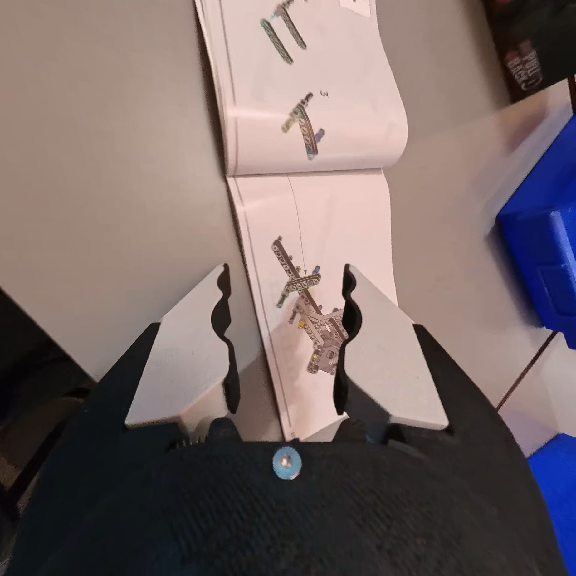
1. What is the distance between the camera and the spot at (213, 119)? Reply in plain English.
Along the camera's viewing axis, the spot at (213, 119) is 0.153 metres out.
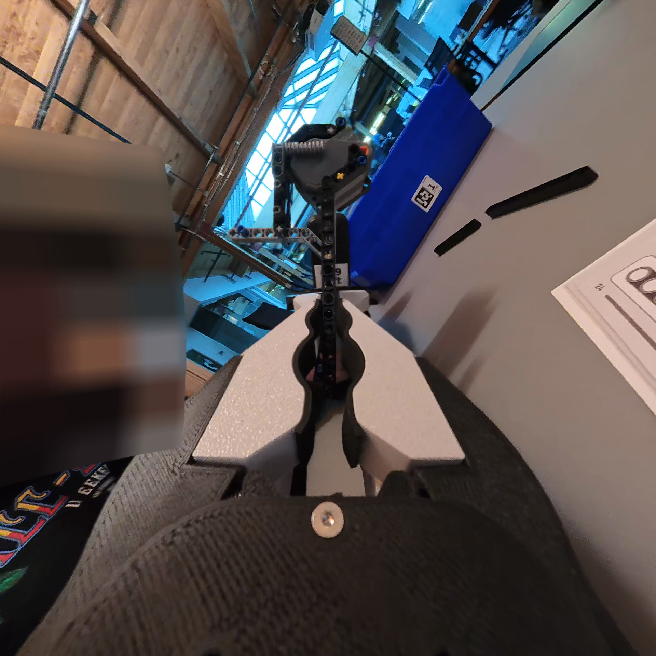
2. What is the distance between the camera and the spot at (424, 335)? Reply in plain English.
Along the camera's viewing axis, the spot at (424, 335) is 0.233 metres out.
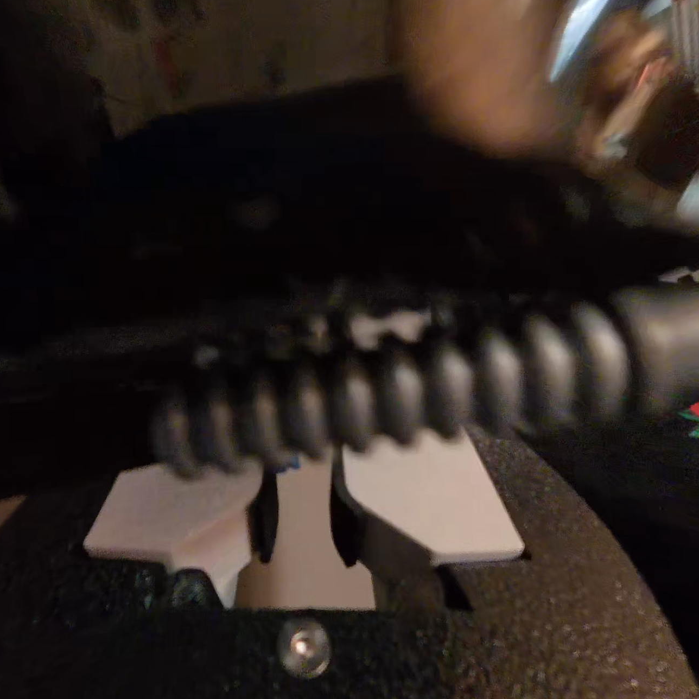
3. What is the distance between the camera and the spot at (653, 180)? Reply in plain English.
Along the camera's viewing axis, the spot at (653, 180) is 0.049 metres out.
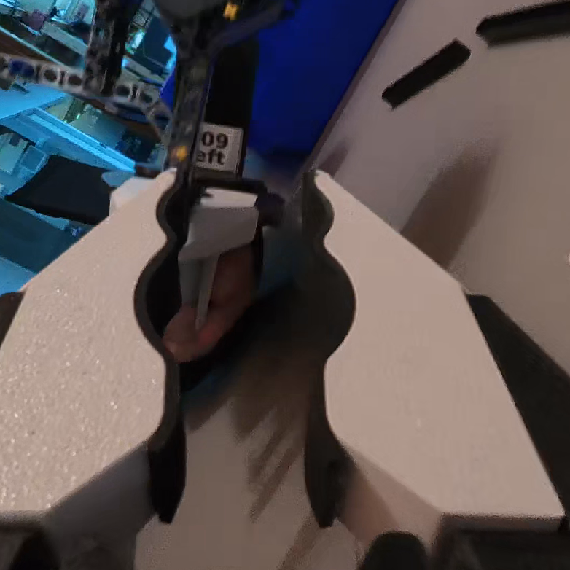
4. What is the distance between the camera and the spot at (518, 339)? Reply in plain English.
Along the camera's viewing axis, the spot at (518, 339) is 0.089 metres out.
